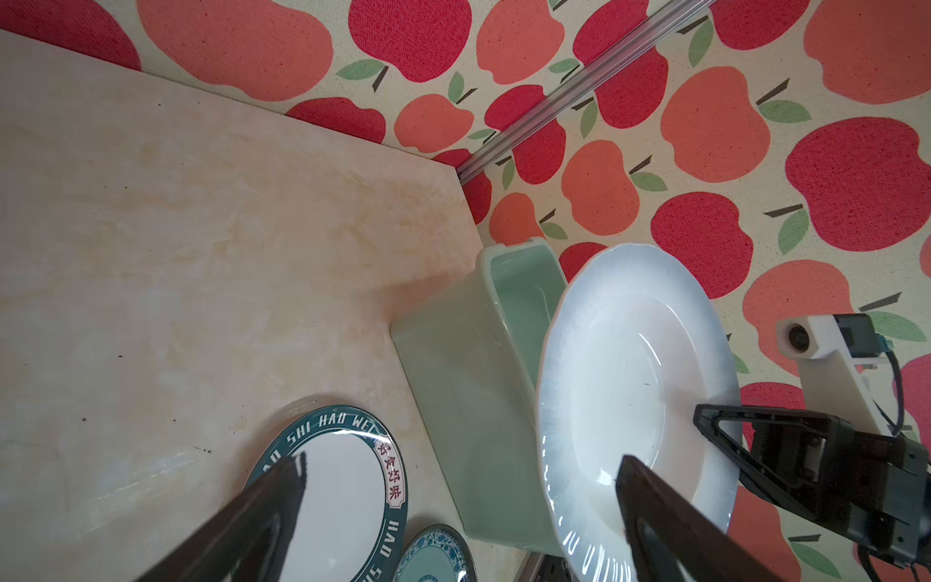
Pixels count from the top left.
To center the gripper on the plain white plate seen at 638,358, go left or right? right
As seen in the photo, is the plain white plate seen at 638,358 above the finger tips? yes
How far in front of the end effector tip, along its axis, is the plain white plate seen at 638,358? roughly 135 mm
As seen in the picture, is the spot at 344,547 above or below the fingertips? below
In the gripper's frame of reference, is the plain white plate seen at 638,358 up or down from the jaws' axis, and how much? down by 71 mm
